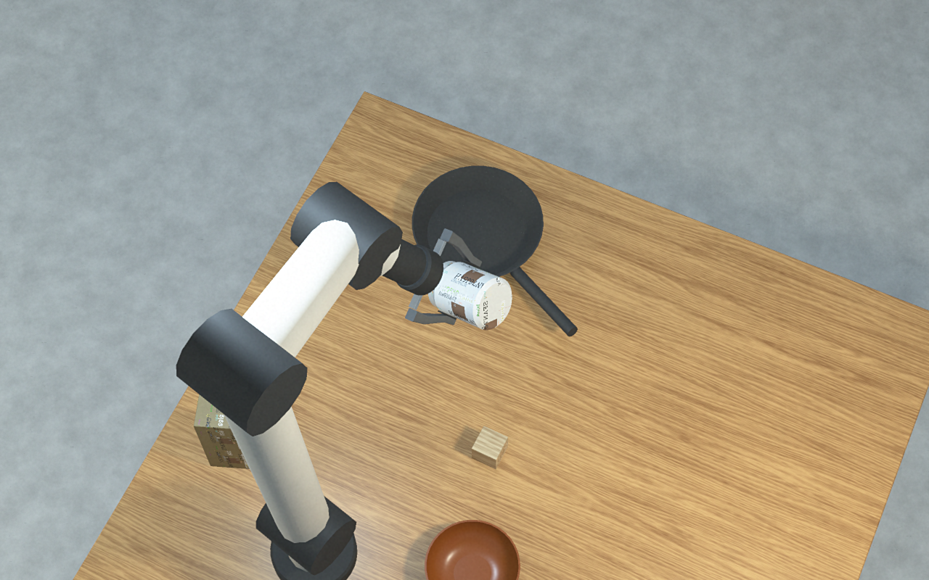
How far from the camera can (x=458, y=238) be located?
2.37 metres

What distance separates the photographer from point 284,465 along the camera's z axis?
2105 millimetres

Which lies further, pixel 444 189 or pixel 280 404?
pixel 444 189

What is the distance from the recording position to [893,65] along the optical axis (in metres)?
3.92

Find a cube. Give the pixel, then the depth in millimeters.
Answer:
[489,447], 2639 millimeters

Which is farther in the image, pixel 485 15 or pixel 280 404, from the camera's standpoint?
pixel 485 15

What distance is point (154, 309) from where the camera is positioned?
3.62m

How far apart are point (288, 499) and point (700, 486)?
30.70 inches

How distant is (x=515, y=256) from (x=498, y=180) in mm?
153

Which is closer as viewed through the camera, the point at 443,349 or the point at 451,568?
the point at 451,568

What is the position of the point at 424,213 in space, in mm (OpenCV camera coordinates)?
(-73, -141, 2879)

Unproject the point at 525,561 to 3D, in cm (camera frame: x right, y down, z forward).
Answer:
(10.2, 45.1, 259.5)

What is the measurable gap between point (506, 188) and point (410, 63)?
1.12 meters

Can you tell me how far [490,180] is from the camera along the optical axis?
2908 mm

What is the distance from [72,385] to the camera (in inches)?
139.18

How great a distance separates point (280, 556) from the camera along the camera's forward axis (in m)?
2.57

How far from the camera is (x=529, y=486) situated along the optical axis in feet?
8.71

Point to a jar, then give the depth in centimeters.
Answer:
[472,295], 238.0 centimeters

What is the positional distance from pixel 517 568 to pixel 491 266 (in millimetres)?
581
